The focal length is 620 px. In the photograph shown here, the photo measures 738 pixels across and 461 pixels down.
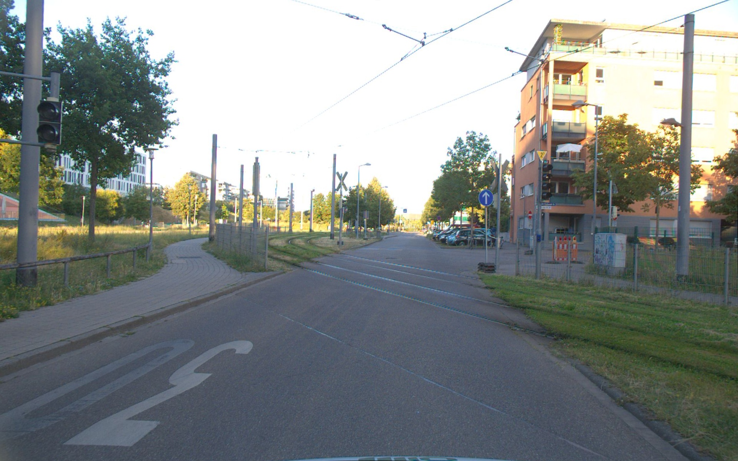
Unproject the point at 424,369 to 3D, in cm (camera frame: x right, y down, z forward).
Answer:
(54, 148, 677)

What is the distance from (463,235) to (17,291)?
146 ft

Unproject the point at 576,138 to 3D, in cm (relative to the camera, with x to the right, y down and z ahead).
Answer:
(1606, -674, 4941)

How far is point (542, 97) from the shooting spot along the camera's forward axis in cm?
5074

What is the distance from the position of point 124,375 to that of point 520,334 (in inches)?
219

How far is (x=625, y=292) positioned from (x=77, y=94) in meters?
24.4

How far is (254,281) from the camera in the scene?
15.9 metres

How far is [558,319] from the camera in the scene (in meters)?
10.2

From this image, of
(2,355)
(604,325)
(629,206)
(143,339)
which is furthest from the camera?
(629,206)

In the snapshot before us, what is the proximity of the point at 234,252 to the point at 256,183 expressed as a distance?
8.43ft

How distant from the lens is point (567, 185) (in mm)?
52819

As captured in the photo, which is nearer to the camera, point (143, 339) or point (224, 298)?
point (143, 339)

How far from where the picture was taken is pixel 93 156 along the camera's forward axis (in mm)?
28123

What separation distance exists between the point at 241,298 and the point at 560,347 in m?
7.01

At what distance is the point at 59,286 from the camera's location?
11669 millimetres

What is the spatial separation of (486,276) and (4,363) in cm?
1484

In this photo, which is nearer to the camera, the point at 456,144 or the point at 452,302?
the point at 452,302

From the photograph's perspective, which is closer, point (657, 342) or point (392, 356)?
point (392, 356)

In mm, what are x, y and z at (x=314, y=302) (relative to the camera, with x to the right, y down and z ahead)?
(-1198, 1435, 12322)

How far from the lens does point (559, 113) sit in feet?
167

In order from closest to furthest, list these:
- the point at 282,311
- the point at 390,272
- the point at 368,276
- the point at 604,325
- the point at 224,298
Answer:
the point at 604,325
the point at 282,311
the point at 224,298
the point at 368,276
the point at 390,272

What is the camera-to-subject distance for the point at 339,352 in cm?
757

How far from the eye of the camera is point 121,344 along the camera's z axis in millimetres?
7888
